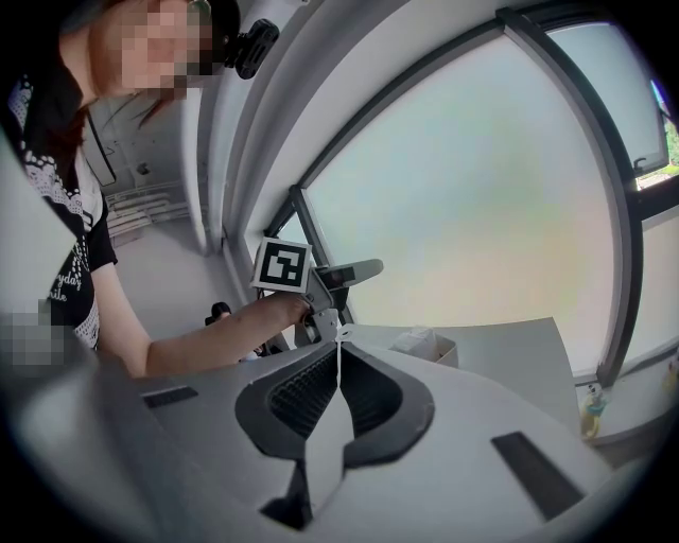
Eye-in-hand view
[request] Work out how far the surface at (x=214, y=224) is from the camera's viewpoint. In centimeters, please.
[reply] Its depth is about 139.2 centimeters.
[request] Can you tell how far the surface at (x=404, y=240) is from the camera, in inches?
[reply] It's roughly 31.5 inches from the lens.
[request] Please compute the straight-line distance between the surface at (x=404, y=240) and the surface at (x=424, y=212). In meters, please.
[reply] approx 0.175 meters
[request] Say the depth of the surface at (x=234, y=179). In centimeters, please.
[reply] That's 105.4 centimeters.
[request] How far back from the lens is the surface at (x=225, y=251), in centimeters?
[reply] Around 196.8 centimeters.
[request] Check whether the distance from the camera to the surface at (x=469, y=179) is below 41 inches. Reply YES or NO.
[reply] YES.
